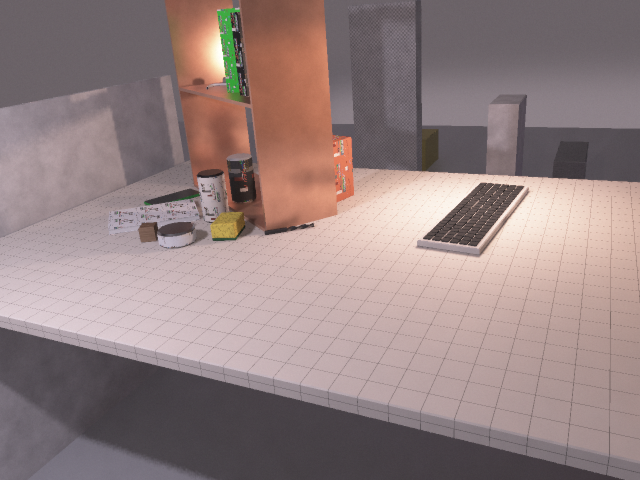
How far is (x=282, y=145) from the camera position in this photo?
1.274m

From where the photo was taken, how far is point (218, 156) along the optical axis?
174.1 centimetres

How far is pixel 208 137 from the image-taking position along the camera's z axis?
1.708 meters

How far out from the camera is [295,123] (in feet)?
4.182

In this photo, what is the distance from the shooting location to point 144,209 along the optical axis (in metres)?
1.514

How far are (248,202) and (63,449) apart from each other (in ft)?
3.139

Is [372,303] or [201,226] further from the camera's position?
[201,226]

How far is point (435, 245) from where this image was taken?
3.829 ft

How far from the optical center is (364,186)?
1609mm

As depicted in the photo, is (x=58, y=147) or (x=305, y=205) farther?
(x=58, y=147)

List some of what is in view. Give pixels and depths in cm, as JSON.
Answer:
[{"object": "can", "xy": [212, 193], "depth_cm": 138.2}, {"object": "block", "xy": [148, 232], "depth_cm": 131.6}]

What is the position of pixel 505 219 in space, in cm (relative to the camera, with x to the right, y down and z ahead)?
(41.6, -4.6, 128.1)

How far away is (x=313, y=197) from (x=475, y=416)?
760 mm

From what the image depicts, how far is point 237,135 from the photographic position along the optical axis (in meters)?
1.752

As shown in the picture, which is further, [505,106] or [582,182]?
[505,106]

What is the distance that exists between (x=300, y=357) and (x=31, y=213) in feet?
3.466

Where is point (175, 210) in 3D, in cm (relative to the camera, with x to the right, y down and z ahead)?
(-37.6, -7.7, 148.7)

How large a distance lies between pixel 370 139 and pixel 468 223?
205.8 centimetres
